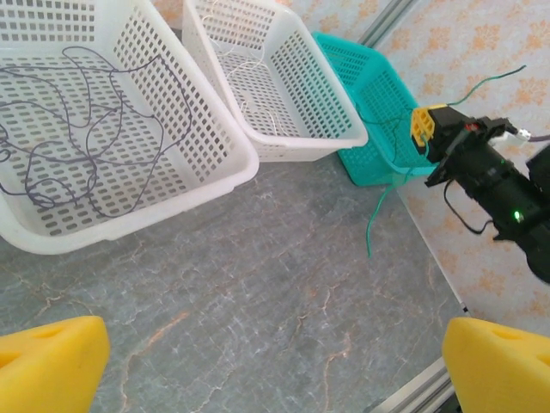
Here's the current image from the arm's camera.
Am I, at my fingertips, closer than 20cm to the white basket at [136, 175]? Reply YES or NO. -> NO
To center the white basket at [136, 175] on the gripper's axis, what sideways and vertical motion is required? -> 17.6cm left and 7.7cm down
